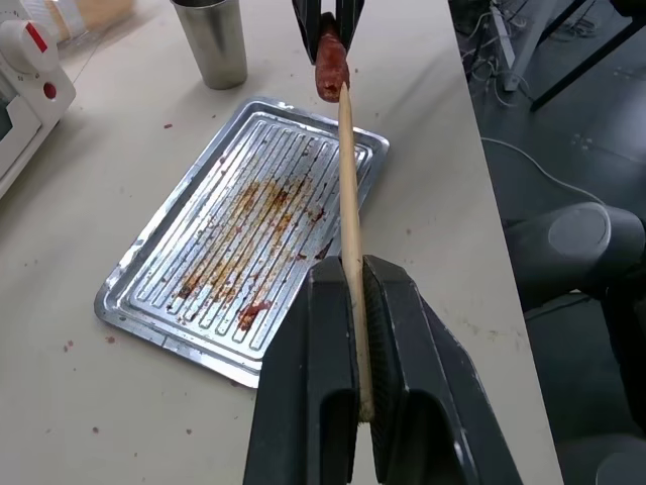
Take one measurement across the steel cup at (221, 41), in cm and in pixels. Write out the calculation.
Physical span ≈ 4.7 cm
Opposite edges: (190, 46), (243, 39)
Span in pixels = √((243 - 190)² + (46 - 39)²) = 53 px
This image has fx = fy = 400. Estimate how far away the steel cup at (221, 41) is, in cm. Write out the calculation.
Distance from the camera = focal length × physical span / span in pixels = 400 × 4.7 / 53 = 35.5 cm
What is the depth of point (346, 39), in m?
0.219
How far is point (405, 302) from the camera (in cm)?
7.3
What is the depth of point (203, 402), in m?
0.219
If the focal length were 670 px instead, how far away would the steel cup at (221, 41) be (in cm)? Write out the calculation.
Distance from the camera = focal length × physical span / span in pixels = 670 × 4.7 / 53 = 59.4 cm
